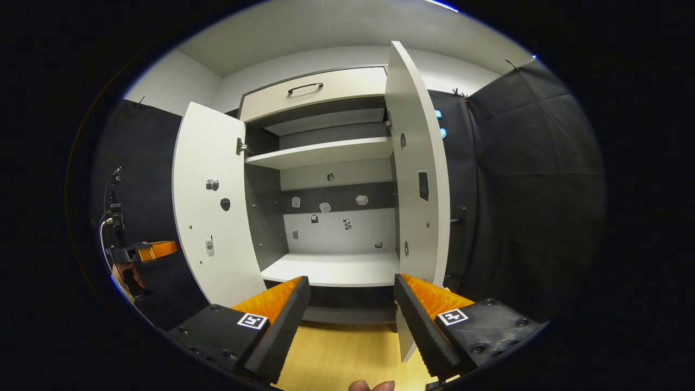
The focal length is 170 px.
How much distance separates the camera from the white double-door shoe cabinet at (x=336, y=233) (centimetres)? 54.0 centimetres
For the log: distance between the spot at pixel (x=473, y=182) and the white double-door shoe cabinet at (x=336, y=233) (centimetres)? 54.5 centimetres
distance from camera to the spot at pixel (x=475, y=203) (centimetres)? 46.3 centimetres
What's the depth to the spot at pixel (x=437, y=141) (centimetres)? 10.3 centimetres
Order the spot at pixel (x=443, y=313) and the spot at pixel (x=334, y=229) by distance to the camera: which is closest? The spot at pixel (x=443, y=313)
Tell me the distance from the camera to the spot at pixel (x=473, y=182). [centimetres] 45.4 centimetres
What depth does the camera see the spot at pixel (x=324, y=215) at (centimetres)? 53.4 centimetres
